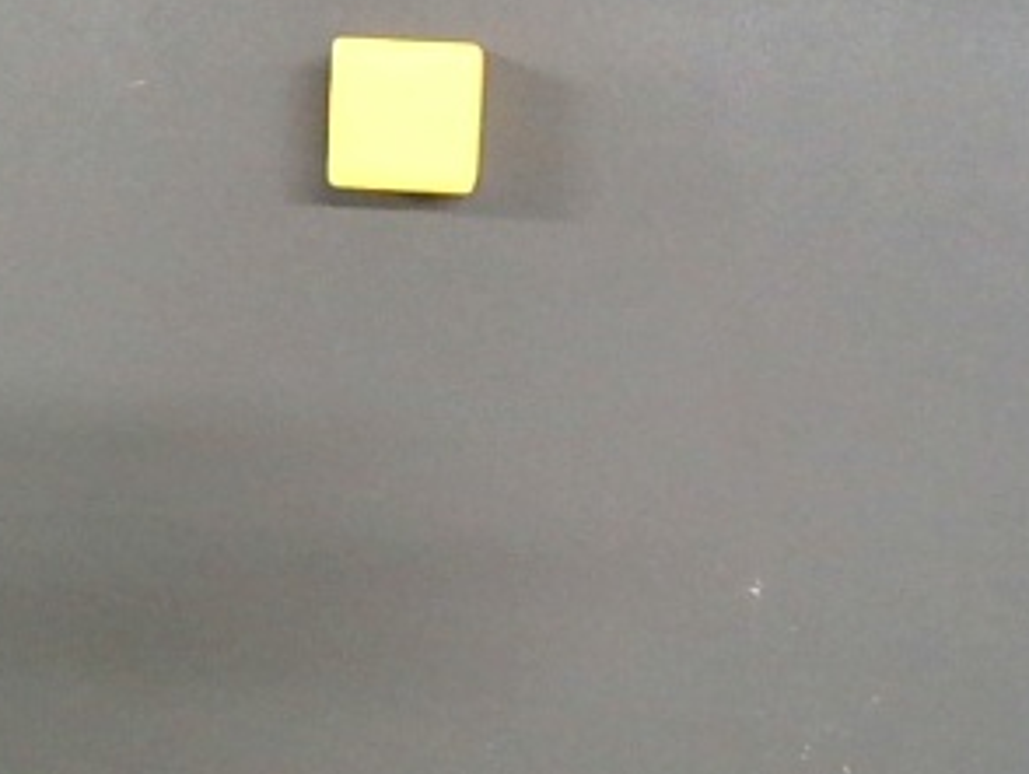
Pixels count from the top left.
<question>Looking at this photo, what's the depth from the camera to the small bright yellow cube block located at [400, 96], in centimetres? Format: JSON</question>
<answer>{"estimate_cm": 46.3}</answer>
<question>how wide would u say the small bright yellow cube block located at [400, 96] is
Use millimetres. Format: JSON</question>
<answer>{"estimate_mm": 51}</answer>
